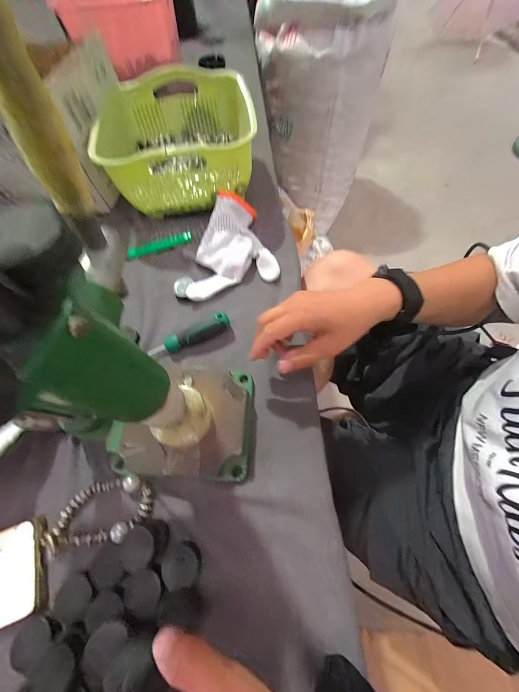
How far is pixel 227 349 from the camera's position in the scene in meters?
0.333

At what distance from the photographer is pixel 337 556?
23.8 cm

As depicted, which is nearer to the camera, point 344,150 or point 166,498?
point 166,498

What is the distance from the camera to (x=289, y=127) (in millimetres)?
988

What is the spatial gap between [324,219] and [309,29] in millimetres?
665

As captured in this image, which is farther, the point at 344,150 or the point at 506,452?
the point at 344,150

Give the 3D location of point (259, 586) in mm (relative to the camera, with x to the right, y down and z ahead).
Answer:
(0, 216, 227)

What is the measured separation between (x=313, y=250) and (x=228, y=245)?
0.990 m

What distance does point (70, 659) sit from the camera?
0.197m

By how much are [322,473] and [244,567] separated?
0.367 ft

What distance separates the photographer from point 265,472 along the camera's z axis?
10.47 inches

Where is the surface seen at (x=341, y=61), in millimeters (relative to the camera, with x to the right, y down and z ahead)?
(265, -921, 819)

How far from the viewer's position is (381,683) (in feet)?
1.425

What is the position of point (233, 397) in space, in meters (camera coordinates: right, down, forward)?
(-0.029, 0.056, 0.275)

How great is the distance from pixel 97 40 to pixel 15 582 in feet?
2.305

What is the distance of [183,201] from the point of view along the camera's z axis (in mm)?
408

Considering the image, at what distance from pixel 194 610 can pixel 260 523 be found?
0.083 metres

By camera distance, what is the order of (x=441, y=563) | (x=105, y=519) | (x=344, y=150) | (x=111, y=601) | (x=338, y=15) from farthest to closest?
(x=344, y=150) > (x=338, y=15) > (x=441, y=563) > (x=105, y=519) > (x=111, y=601)

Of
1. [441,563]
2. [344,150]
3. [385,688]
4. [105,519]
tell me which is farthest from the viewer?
[344,150]

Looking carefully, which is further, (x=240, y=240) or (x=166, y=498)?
(x=240, y=240)

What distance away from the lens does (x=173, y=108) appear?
46.6 cm

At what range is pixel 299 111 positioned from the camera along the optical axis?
0.989 metres

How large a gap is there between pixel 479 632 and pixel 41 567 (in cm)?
46.4
